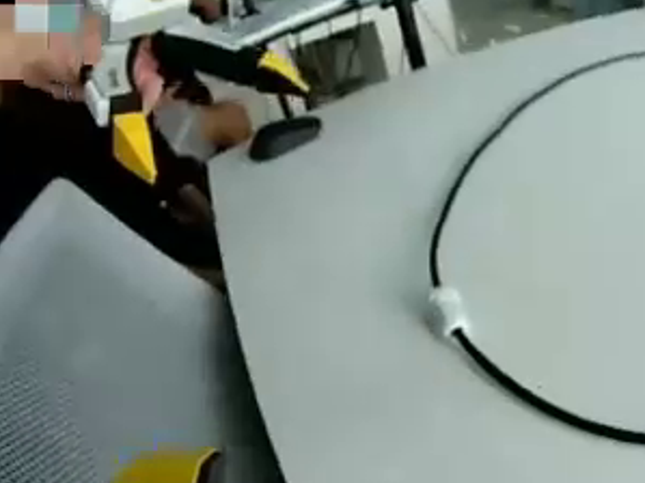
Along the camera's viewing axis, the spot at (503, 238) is 12.5in out.
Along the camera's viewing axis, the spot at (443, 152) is 17.7in out.
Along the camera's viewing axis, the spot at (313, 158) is 21.2in out.
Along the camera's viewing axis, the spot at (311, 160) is 21.1in out.
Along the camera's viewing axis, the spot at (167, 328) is 13.7in out.
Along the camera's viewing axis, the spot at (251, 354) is 12.7in out.
